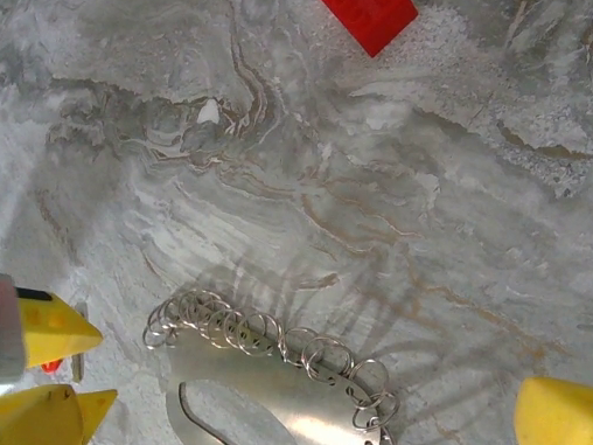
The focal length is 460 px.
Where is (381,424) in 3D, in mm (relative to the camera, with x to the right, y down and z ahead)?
(38, 90, 201)

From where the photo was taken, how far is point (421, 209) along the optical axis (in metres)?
0.21

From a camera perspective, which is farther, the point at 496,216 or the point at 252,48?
the point at 252,48

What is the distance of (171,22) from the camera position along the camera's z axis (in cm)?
36.0

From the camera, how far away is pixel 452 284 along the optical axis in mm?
197

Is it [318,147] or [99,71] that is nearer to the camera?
[318,147]

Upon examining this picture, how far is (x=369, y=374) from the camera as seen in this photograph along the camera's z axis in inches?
8.27

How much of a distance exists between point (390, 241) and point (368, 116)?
0.224 feet

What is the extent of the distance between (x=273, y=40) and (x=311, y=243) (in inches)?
5.41

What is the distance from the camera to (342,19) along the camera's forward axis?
0.24 m

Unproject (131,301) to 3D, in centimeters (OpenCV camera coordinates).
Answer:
(-11.6, 5.6, 31.8)

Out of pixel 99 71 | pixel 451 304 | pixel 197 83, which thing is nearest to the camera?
pixel 451 304

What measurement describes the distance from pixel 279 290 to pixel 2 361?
13.5 cm

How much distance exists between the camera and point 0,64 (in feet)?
1.79

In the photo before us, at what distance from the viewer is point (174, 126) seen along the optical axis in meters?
0.33

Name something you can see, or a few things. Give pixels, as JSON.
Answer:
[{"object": "keyring", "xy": [315, 417]}]

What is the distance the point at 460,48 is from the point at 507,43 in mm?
21

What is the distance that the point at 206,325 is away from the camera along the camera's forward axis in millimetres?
269
